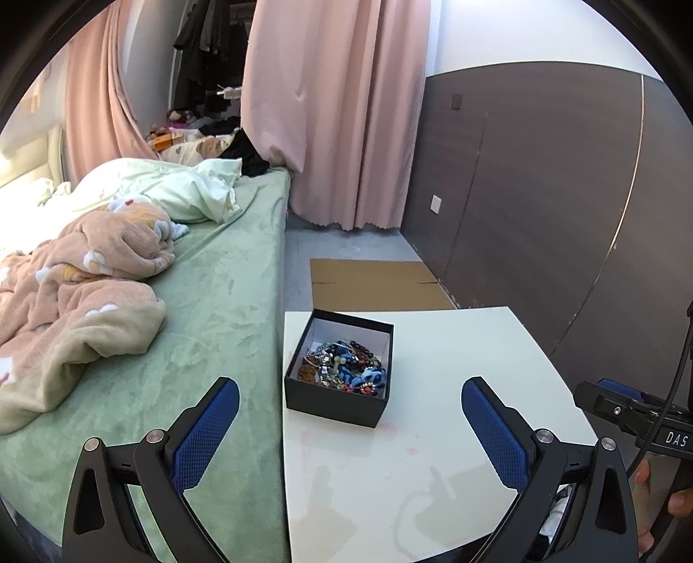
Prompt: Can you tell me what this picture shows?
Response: A bedroom seen from behind a pair of gripper jaws, with an open box of colourful beaded jewellery on a white surface beside a bed.

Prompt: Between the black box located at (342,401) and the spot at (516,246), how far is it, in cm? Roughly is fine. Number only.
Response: 90

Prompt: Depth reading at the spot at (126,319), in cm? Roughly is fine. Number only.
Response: 27

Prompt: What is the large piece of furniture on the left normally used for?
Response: Sleeping or resting

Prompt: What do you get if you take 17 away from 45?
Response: 28

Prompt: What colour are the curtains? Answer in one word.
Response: Pink

